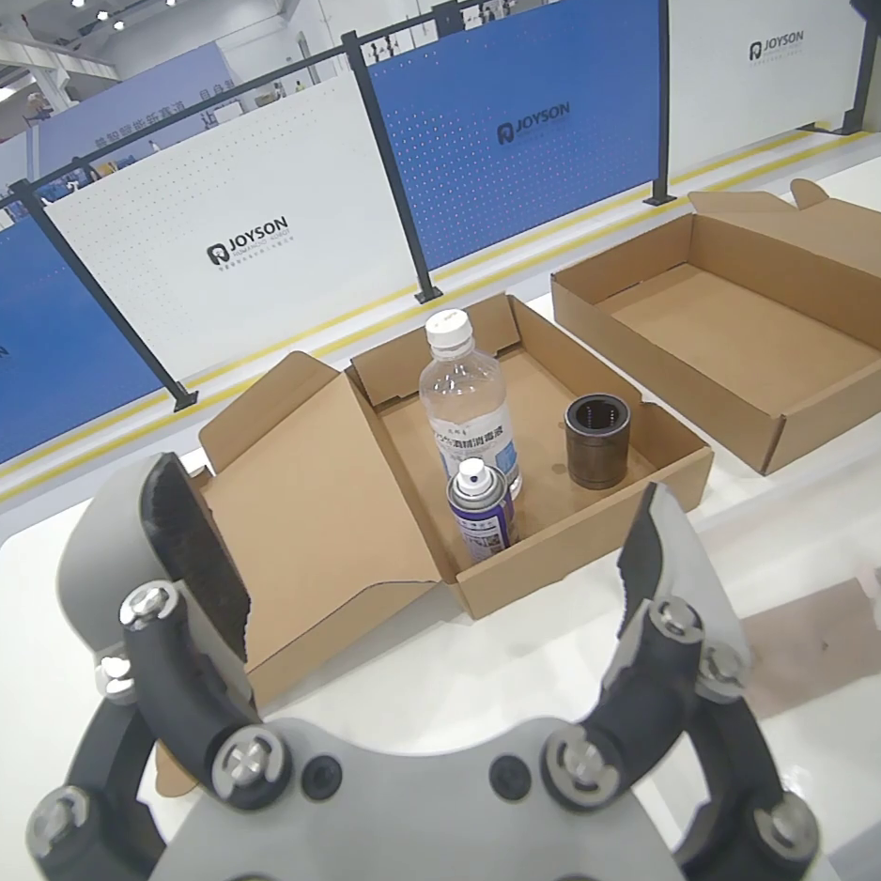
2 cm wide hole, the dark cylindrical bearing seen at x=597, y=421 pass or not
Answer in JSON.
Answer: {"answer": false}
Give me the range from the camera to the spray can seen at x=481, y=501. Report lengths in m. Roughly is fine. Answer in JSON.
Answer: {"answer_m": 0.30}
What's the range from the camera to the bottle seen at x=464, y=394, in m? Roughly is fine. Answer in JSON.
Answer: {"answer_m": 0.32}
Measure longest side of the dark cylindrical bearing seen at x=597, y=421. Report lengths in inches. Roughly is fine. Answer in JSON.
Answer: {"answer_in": 3}
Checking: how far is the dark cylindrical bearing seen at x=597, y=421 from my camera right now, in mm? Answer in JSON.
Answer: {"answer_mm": 380}
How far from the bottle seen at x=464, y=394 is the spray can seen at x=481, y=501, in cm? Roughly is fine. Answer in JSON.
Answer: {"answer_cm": 8}
